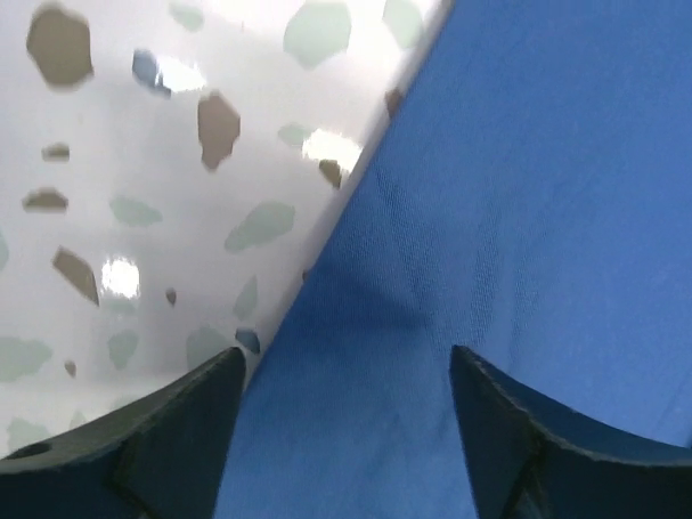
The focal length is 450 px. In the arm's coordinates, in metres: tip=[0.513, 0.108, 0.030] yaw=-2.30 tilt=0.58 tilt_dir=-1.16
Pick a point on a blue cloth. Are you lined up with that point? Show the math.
Blue cloth: pixel (536, 221)
Going straight down, the gripper lands at: (340, 336)
Error right in the image: about 0.075 m
Error up in the image: about 0.038 m
Image right, in the arm's axes = (cos(yaw), sin(yaw)) = (cos(-2.30), sin(-2.30)) = (-0.666, -0.746)
Image up, in the arm's axes = (-sin(yaw), cos(yaw)) = (0.746, -0.666)
Move = error right * image right + error up * image up = 0.075 * (-0.666, -0.746) + 0.038 * (0.746, -0.666) = (-0.022, -0.081) m
Goal = tip + move = (0.513, 0.108) + (-0.022, -0.081) = (0.491, 0.027) m
Distance to move = sqrt((-0.022)^2 + (-0.081)^2) = 0.084 m
Lined up (within 0.02 m)? 0.084 >= 0.02, so no
